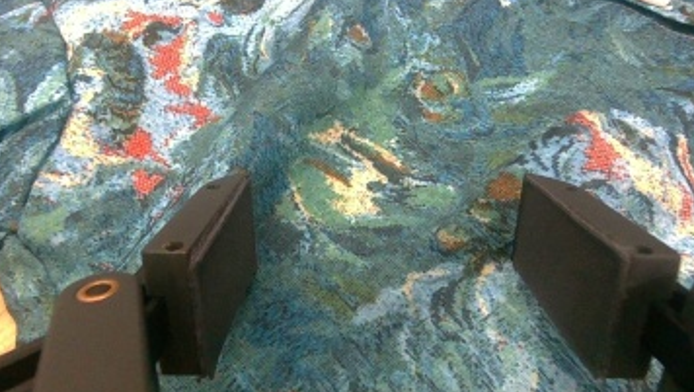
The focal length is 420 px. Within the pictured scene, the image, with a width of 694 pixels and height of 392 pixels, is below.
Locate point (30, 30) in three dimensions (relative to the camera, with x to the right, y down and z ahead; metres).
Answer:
(-0.105, -0.055, 0.137)

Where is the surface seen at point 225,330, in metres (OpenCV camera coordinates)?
(-0.022, 0.024, 0.076)

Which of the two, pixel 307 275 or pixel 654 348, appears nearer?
pixel 654 348

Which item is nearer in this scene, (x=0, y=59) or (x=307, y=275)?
(x=307, y=275)

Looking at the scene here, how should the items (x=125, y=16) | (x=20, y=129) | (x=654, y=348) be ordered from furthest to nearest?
1. (x=125, y=16)
2. (x=20, y=129)
3. (x=654, y=348)

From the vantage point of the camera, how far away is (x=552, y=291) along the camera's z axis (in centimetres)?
7.9

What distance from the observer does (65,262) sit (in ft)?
0.342

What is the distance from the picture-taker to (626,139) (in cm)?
11.4

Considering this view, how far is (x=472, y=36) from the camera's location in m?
0.142

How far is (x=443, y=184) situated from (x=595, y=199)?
4.1 centimetres

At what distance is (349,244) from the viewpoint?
0.350ft

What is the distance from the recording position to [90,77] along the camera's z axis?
4.76 inches

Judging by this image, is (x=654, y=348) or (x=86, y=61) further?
(x=86, y=61)

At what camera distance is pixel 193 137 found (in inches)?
4.78

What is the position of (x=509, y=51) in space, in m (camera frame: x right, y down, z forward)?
(0.054, -0.048, 0.139)

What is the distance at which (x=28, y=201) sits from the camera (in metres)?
0.108

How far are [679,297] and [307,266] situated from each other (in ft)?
0.237

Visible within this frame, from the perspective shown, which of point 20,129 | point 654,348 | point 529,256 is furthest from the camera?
point 20,129

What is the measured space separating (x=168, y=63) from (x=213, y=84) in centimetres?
1.6

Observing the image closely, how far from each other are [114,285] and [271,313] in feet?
0.135

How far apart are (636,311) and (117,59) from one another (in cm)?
14.3

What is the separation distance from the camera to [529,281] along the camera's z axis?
3.83 inches

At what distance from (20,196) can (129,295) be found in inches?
2.79
